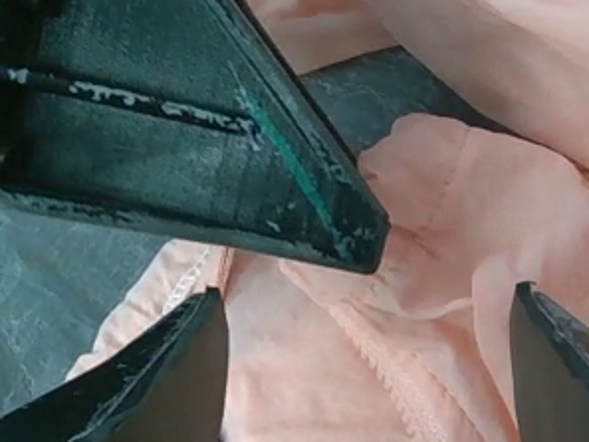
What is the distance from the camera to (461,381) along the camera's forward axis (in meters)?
0.19

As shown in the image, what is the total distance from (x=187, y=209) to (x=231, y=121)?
0.02 m

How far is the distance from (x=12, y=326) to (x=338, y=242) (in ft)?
0.58

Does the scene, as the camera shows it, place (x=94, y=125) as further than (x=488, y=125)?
No

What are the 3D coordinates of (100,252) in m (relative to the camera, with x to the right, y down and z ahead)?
(-0.065, 0.011, 0.299)

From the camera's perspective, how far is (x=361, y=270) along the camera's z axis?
0.552 feet

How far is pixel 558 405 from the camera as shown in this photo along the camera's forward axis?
110mm

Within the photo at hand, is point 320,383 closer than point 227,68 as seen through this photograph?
No

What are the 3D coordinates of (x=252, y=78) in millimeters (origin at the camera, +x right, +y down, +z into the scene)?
(-7, -27, 161)

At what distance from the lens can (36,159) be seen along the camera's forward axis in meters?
0.16

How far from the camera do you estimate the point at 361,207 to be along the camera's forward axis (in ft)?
0.54

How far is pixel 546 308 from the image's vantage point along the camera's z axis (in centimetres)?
12.9

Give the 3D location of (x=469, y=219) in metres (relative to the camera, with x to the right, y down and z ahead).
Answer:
(0.040, 0.000, 0.192)

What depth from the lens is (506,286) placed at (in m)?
0.18

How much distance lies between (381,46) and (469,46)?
0.191ft

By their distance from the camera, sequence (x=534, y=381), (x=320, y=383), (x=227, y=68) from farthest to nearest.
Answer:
(x=320, y=383) → (x=227, y=68) → (x=534, y=381)

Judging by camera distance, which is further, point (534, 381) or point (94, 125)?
point (94, 125)

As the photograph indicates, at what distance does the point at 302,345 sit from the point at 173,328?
103mm

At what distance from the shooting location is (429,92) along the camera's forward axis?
252 mm

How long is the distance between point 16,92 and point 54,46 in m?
0.01

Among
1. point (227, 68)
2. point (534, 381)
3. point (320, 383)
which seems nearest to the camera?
point (534, 381)

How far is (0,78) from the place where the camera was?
6.10 inches

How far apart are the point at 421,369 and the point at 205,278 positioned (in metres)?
0.07
